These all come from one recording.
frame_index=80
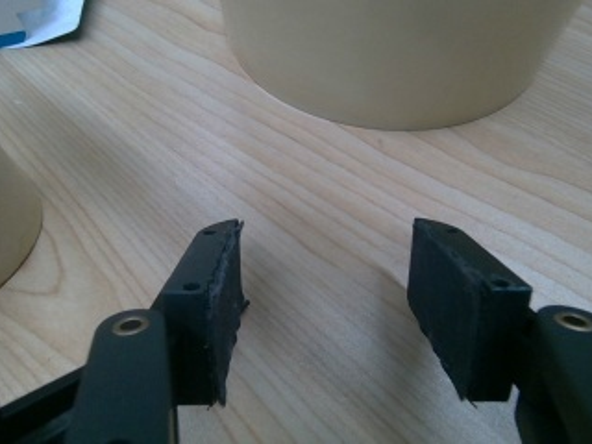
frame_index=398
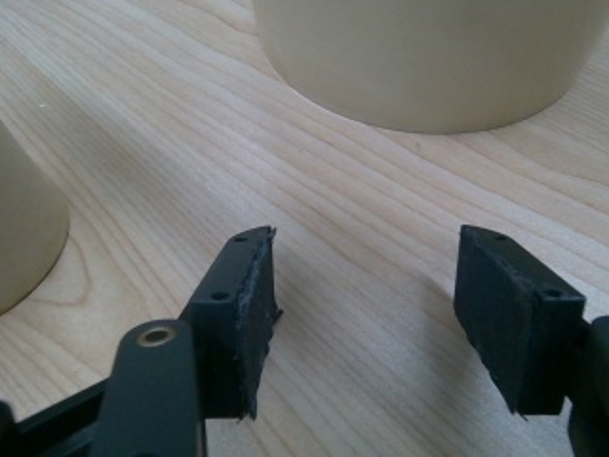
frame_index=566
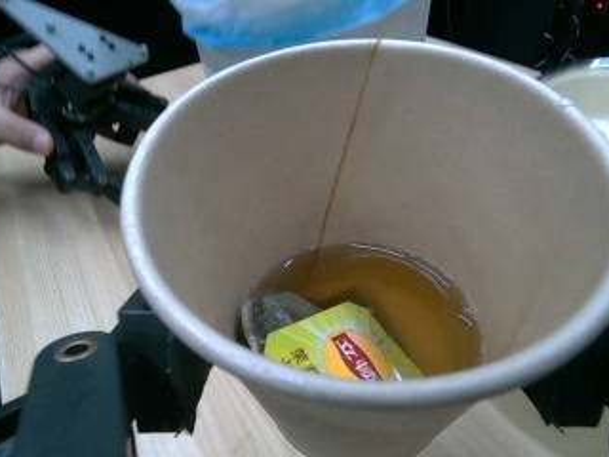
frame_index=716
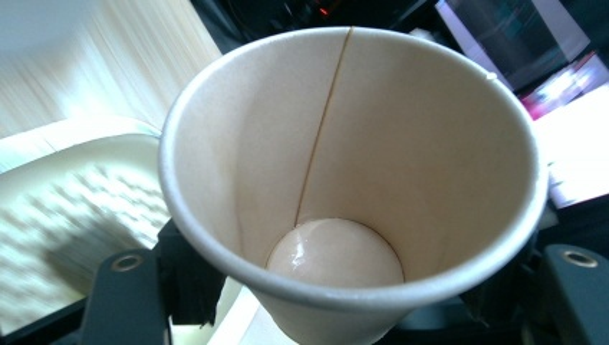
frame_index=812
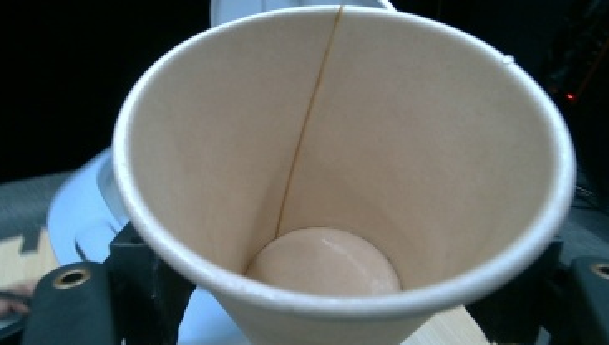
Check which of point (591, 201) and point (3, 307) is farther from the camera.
Looks like point (591, 201).
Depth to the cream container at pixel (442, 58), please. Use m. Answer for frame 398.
Maybe 0.114 metres.
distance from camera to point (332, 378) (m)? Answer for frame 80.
About 0.099 metres from the camera.
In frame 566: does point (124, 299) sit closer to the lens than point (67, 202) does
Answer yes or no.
Yes
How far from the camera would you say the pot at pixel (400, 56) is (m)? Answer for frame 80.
The pot at pixel (400, 56) sits about 0.117 metres away.
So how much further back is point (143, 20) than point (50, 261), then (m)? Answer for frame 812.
Point (143, 20) is 0.659 metres farther back.
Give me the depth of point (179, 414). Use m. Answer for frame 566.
About 0.072 metres from the camera.
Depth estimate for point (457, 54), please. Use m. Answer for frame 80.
Depth: 0.117 metres.
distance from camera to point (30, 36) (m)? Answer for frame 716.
0.285 metres or so.
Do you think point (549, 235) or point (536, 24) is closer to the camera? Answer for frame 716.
Point (536, 24), I think.
